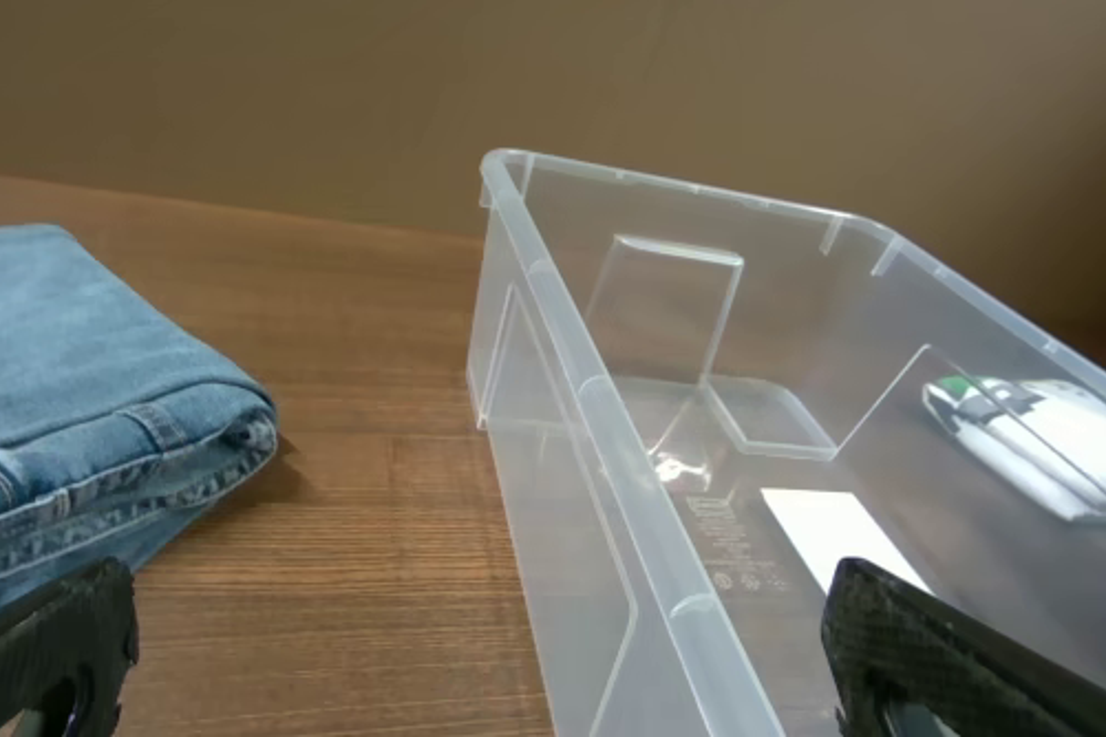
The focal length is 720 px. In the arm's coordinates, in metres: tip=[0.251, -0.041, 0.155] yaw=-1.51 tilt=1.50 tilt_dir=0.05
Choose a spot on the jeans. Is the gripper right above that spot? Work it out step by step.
Jeans: pixel (20, 429)
Going straight down, the gripper lands: below the picture
Offset right in the picture ≈ -0.150 m
Offset up in the picture ≈ 0.146 m
Picture right, in the arm's axes = (cos(yaw), sin(yaw)) = (cos(-1.51), sin(-1.51)) = (0.061, -0.998)
Picture up, in the arm's axes = (-sin(yaw), cos(yaw)) = (0.998, 0.061)
Move = offset right · picture right + offset up · picture up = -0.150 · (0.061, -0.998) + 0.146 · (0.998, 0.061) = (0.137, 0.159) m
Goal = tip + move = (0.251, -0.041) + (0.137, 0.159) = (0.388, 0.118) m
Length of the move = √(0.137² + 0.159²) = 0.210 m
Lined up (within 0.02 m)? 0.210 ≥ 0.02, so no
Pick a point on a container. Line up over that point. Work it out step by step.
Container: pixel (727, 338)
Going straight down, the gripper lands: below the picture
Offset right in the picture ≈ 0.200 m
Offset up in the picture ≈ 0.367 m
Picture right, in the arm's axes = (cos(yaw), sin(yaw)) = (cos(-1.51), sin(-1.51)) = (0.061, -0.998)
Picture up, in the arm's axes = (-sin(yaw), cos(yaw)) = (0.998, 0.061)
Move = offset right · picture right + offset up · picture up = 0.200 · (0.061, -0.998) + 0.367 · (0.998, 0.061) = (0.378, -0.177) m
Goal = tip + move = (0.251, -0.041) + (0.378, -0.177) = (0.629, -0.218) m
Length of the move = √(0.378² + (-0.177)²) = 0.417 m
Lined up already (within 0.02 m)? 0.417 ≥ 0.02, so no
